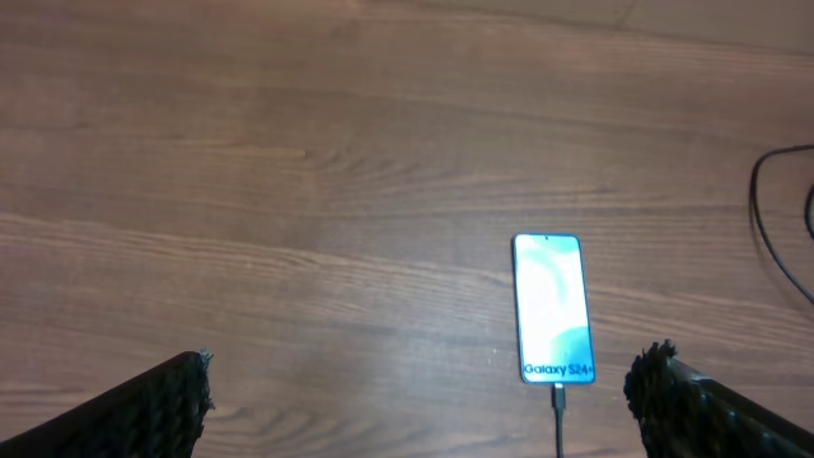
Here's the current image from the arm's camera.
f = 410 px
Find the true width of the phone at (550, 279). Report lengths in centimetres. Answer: 7.8 cm
